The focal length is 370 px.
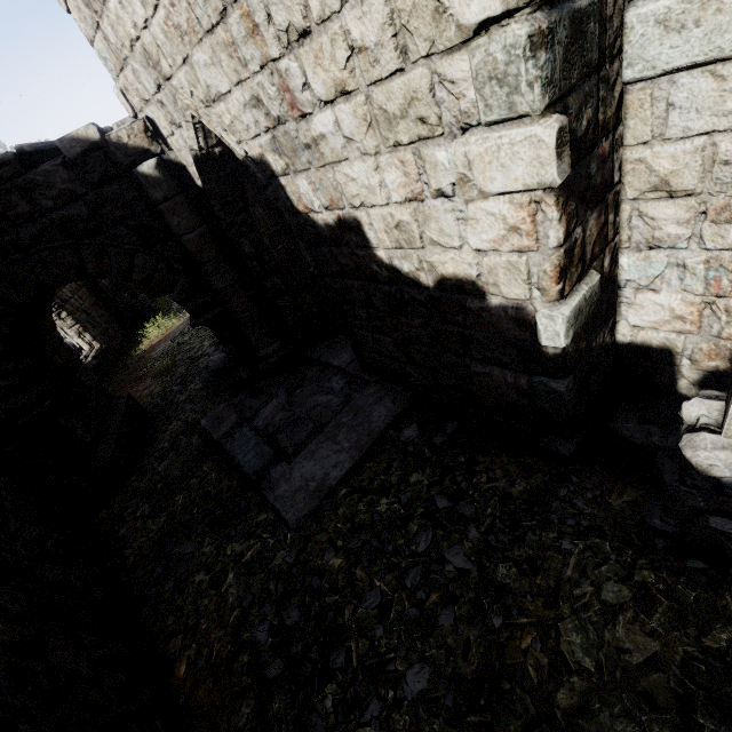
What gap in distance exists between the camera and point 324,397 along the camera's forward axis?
6020 millimetres

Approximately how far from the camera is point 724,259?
9.04 ft

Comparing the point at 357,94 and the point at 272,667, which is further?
the point at 272,667

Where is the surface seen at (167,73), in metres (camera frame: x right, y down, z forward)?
(-2.24, -3.31, 4.14)

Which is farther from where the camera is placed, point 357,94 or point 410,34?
point 357,94

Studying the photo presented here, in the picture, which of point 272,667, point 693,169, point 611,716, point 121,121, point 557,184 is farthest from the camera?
point 121,121

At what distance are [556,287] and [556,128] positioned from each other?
1037 millimetres

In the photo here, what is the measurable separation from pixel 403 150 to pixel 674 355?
3159 millimetres

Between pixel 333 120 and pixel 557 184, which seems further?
pixel 333 120

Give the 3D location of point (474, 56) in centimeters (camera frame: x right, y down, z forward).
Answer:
(57, -164, 194)

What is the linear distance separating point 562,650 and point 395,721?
1.32 m

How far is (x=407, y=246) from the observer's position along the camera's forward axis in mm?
3336

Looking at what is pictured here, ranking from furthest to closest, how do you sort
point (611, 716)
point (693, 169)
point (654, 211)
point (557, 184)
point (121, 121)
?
point (121, 121) > point (654, 211) > point (693, 169) > point (611, 716) > point (557, 184)

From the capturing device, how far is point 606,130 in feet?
8.15

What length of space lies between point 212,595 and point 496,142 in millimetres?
5098

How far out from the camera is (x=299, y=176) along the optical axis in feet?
12.3

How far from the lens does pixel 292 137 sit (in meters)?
3.43

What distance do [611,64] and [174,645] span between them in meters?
6.25

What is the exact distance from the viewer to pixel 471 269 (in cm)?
300

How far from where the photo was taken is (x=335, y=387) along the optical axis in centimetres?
611

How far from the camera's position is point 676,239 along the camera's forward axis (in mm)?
2879

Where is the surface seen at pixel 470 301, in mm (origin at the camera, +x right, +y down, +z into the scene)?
(917, -566, 3207)

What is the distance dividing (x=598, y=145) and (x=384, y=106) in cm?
147
